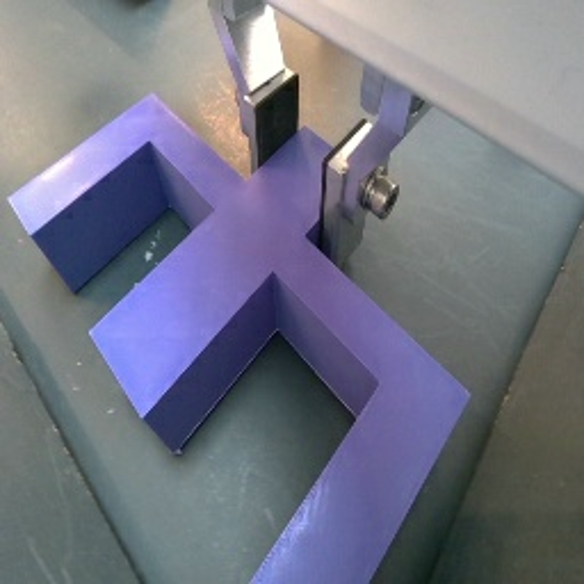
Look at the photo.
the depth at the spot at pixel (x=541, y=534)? 0.091 m.
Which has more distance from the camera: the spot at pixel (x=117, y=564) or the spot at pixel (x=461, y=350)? The spot at pixel (x=461, y=350).
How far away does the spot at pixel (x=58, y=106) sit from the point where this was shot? 0.204 m.
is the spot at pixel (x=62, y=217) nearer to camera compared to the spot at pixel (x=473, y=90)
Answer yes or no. No.
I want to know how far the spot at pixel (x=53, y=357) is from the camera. 0.141 m.
